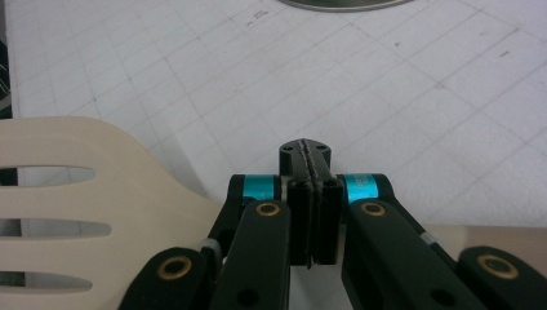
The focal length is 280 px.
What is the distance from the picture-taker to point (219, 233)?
0.070 m

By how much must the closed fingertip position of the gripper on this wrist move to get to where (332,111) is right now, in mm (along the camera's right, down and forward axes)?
(18, -26, 15)

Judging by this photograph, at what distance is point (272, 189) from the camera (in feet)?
0.266

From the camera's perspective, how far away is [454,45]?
13.2 centimetres

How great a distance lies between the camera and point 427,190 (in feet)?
0.336

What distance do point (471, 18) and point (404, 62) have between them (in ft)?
0.142

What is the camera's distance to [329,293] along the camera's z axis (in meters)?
0.093

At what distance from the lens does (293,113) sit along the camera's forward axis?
5.18 inches

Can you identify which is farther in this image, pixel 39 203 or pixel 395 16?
pixel 395 16

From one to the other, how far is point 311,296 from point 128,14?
224 mm

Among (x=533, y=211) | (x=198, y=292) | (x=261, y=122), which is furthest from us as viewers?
(x=261, y=122)

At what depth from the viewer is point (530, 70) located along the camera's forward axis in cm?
11.8

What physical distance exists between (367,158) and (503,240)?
50mm

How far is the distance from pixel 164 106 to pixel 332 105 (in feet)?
0.291

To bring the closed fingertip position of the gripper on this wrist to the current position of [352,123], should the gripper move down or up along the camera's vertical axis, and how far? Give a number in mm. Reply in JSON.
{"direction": "up", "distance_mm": 20}

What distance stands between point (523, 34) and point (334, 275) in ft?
0.450

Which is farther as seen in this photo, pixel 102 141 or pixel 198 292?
pixel 102 141

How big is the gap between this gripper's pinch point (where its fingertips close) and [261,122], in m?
0.033

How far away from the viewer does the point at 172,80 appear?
0.526ft

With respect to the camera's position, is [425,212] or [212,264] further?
[425,212]

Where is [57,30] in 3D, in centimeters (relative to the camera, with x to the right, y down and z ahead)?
(-16.9, -9.7, 21.8)

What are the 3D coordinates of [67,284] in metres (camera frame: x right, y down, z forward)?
(-0.070, 0.045, 0.095)

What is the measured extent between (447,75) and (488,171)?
0.155ft

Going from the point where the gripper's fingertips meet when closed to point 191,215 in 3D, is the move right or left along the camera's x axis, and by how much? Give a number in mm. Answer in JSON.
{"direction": "left", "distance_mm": 37}

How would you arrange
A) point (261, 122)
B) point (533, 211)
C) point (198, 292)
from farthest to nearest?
1. point (261, 122)
2. point (533, 211)
3. point (198, 292)

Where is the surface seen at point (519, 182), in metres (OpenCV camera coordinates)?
(0.086, 0.010, 0.097)

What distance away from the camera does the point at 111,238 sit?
0.308ft
